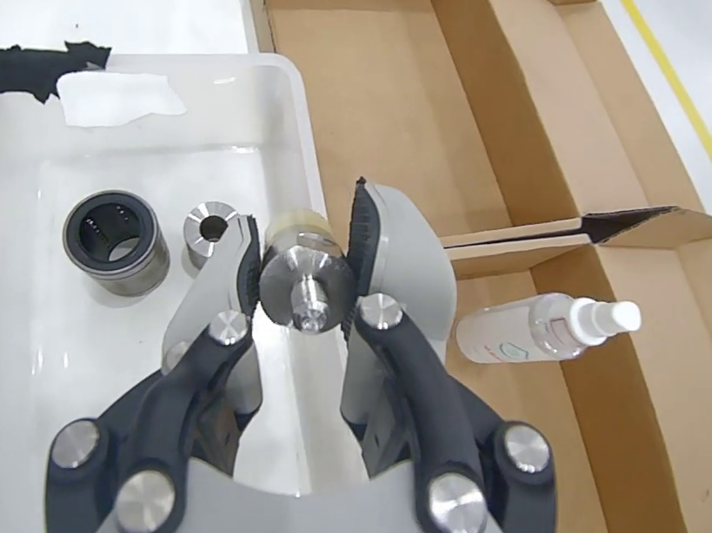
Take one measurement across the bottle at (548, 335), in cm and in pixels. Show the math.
Actual size: about 4.0 cm
Endpoints: (546, 294), (550, 360)
Size in pixels = sqrt((550 - 546)^2 + (360 - 294)^2) = 66 px
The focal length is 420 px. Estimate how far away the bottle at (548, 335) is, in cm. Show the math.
Depth = focal length * actual size / size in pixels = 420 * 4.0 / 66 = 25.5 cm
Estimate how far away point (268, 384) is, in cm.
29.0
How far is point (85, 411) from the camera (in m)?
0.261
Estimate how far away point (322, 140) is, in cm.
36.5
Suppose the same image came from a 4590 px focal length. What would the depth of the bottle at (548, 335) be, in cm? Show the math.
Depth = focal length * actual size / size in pixels = 4590 * 4.0 / 66 = 278.2 cm
